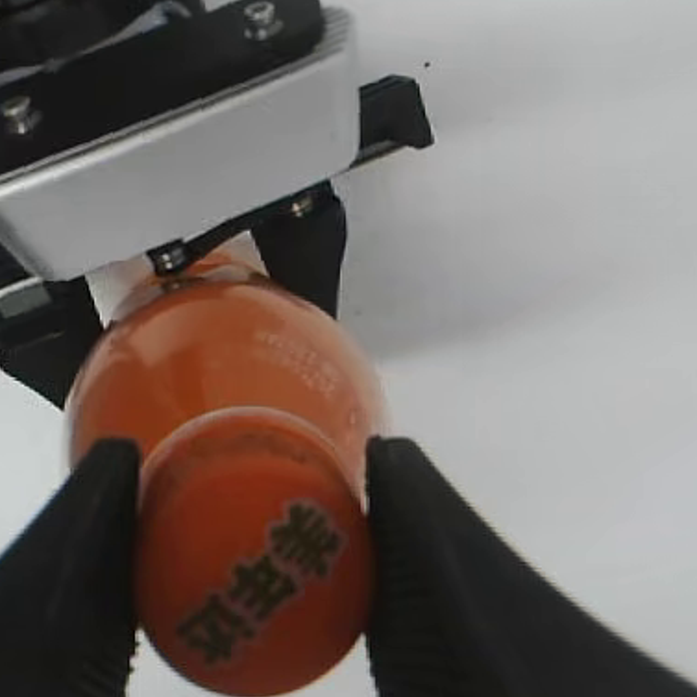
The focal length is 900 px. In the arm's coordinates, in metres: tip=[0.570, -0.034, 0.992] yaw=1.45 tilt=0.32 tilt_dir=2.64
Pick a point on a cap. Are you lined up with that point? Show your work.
Cap: pixel (252, 577)
Going straight down, the gripper lands at: (256, 504)
Gap right in the image ~ -0.004 m
Gap up in the image ~ -0.001 m
Image right, in the arm's axes = (cos(yaw), sin(yaw)) = (cos(1.45), sin(1.45)) = (0.121, 0.993)
Image up, in the arm's axes = (-sin(yaw), cos(yaw)) = (-0.993, 0.121)
Move = gap right * image right + gap up * image up = -0.004 * (0.121, 0.993) + (-0.001) * (-0.993, 0.121) = (0.001, -0.004) m
Target = tip + move = (0.570, -0.034) + (0.001, -0.004) = (0.571, -0.038) m
Distance to move = sqrt(0.001**2 + (-0.004)**2) = 0.004 m
Lined up (within 0.02 m)? 0.004 < 0.02, so yes
